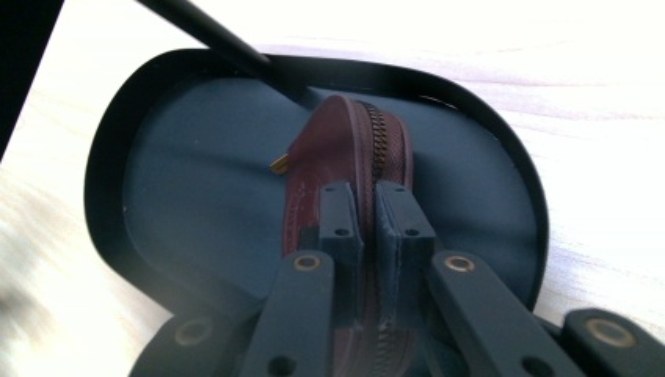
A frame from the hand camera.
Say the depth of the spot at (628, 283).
0.126 m
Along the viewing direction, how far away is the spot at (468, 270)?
0.069 m
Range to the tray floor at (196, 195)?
0.233 m
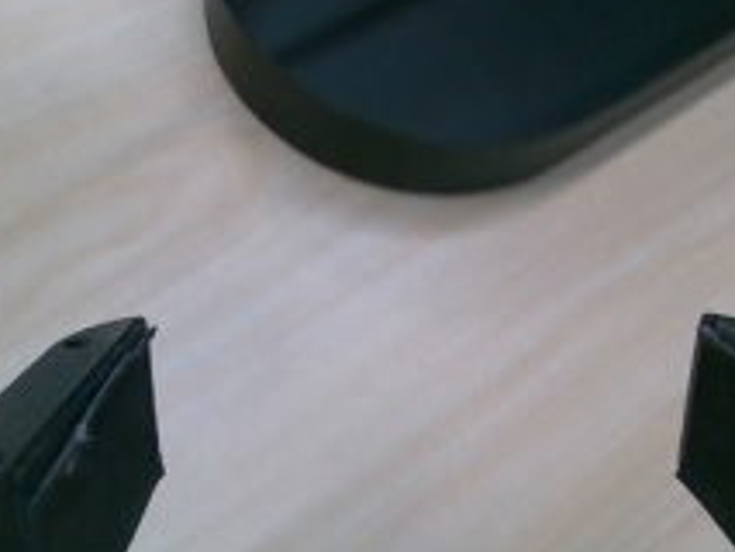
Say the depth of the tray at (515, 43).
0.279 m
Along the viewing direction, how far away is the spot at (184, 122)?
0.237 m
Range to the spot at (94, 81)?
0.237 m
